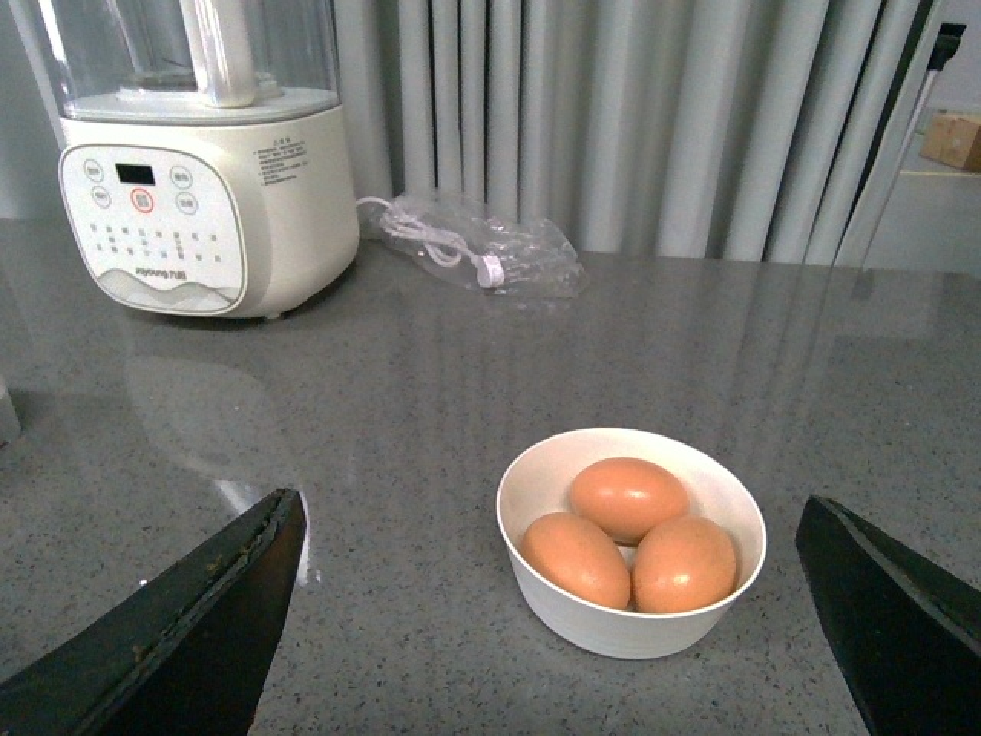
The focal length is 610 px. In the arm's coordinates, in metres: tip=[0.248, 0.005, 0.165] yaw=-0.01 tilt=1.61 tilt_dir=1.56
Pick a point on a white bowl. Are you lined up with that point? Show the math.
White bowl: at (532, 489)
Spot straight below the gripper: below the image
Offset right in the image ~ 0.010 m
Offset up in the image ~ 0.163 m
Image right, in the arm's axes = (cos(yaw), sin(yaw)) = (cos(-0.01), sin(-0.01)) = (1.000, -0.010)
Image up, in the arm's axes = (-sin(yaw), cos(yaw)) = (0.010, 1.000)
Move = offset right * image right + offset up * image up = 0.010 * (1.000, -0.010) + 0.163 * (0.010, 1.000) = (0.012, 0.163) m
Target = tip + move = (0.248, 0.005) + (0.012, 0.163) = (0.260, 0.168) m
Distance to move = sqrt(0.012**2 + 0.163**2) = 0.163 m
Lined up (within 0.02 m)? 0.163 >= 0.02, so no
